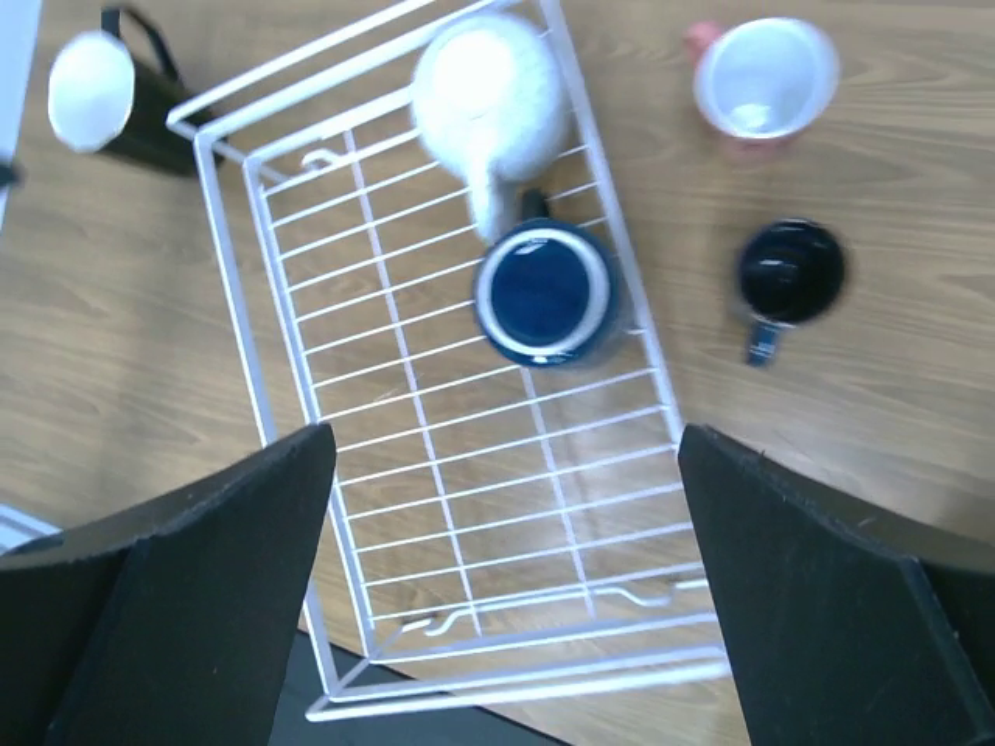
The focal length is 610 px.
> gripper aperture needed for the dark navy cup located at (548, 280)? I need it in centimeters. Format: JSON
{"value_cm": 8.2}
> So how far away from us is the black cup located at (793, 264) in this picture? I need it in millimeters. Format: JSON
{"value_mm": 370}
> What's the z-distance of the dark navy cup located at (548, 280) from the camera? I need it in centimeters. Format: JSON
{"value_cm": 33.7}
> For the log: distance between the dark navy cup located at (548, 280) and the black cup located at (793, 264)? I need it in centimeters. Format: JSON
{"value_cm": 15.7}
